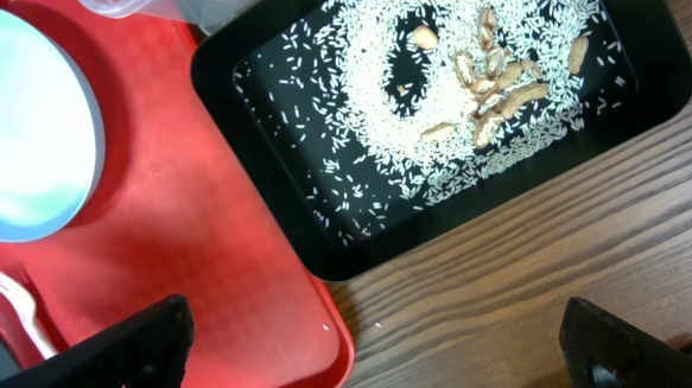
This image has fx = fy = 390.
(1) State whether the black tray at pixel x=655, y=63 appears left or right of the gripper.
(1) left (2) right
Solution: (2)
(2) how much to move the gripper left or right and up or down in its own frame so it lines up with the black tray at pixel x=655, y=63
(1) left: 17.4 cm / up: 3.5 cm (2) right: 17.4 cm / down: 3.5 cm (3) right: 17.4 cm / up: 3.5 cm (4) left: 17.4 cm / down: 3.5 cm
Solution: (3)
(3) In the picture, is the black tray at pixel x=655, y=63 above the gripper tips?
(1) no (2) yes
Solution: (2)
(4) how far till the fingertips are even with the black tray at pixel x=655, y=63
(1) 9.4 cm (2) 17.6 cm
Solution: (2)
